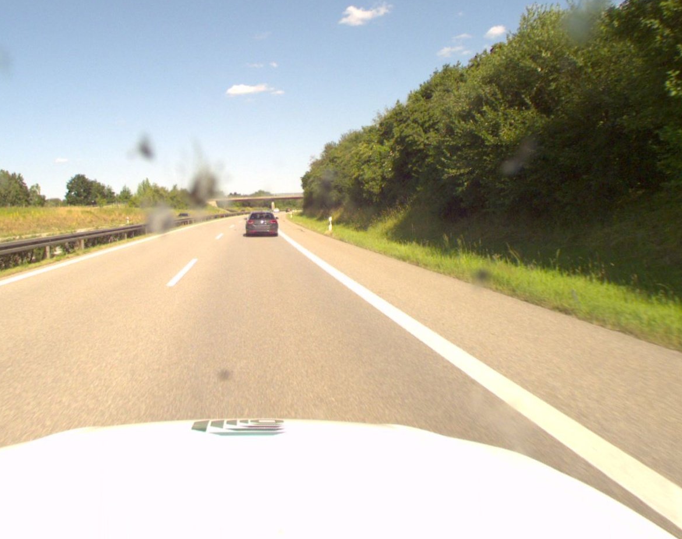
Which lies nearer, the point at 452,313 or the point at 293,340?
the point at 293,340

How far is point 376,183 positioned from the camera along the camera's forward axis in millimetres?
40379

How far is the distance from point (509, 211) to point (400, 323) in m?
11.7

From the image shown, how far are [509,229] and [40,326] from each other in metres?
17.2

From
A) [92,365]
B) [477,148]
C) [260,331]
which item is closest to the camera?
[92,365]

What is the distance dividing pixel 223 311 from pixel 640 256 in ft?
33.6

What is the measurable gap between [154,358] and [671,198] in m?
14.1

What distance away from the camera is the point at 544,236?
61.0 feet

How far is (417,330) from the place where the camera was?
7431 mm

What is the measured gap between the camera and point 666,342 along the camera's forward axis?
714cm

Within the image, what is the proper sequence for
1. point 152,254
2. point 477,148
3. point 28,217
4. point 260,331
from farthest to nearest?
point 28,217, point 477,148, point 152,254, point 260,331

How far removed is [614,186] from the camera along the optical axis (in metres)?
18.0

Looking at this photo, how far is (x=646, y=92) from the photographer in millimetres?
12297

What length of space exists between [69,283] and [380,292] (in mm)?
6225

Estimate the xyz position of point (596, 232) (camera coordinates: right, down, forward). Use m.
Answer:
(6.41, -1.05, 16.30)

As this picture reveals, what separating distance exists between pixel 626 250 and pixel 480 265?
11.7 feet

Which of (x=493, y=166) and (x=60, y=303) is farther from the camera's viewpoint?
(x=493, y=166)

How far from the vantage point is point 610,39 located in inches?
459

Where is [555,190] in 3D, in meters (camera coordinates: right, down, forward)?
(5.89, -2.32, 17.54)

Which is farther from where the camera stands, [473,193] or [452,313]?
[473,193]

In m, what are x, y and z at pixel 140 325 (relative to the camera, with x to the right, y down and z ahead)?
(-2.68, 0.74, 7.23)

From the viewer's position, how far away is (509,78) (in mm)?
18664

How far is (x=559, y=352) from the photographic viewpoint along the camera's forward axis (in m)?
6.57
